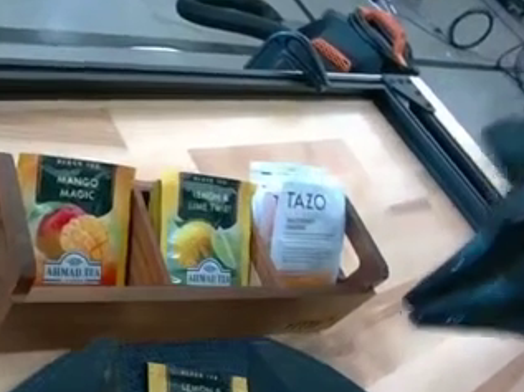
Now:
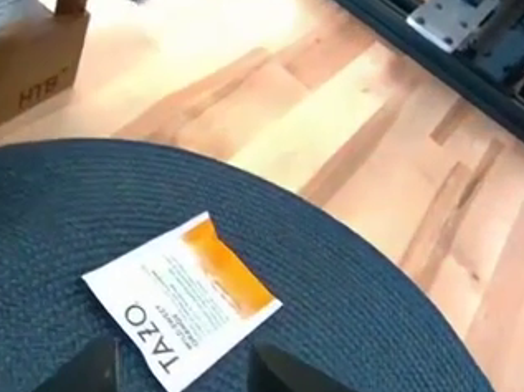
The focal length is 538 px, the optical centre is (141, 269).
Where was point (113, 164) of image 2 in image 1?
[308, 353]
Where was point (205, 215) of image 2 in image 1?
out of view
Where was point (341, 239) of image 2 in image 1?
out of view
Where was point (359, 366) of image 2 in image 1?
out of view
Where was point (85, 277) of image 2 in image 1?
out of view
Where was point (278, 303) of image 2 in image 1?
out of view
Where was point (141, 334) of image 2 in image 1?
out of view
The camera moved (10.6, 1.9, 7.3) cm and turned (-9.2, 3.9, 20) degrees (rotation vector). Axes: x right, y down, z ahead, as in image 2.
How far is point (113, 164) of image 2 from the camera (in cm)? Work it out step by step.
In image 1: (308, 353)
Lens distortion: small
With the camera's turn undone = (308, 353) rotated by (9.2, -3.9, -20) degrees = (272, 213)
Shift in x = 272 − 113 = 159 px
Pixels from centre = 272 − 141 = 131 px
Depth = (focal length × move right − pixels from centre × move ahead) ÷ shift = (538 × 10.6 − 131 × 7.3) ÷ 159 = (5702.8 − 956.3) ÷ 159 = 4746.5 ÷ 159 = 29.9 cm
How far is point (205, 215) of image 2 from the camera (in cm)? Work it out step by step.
In image 1: out of view, so can't triangulate
Depth by eye ≈ 29.6 cm
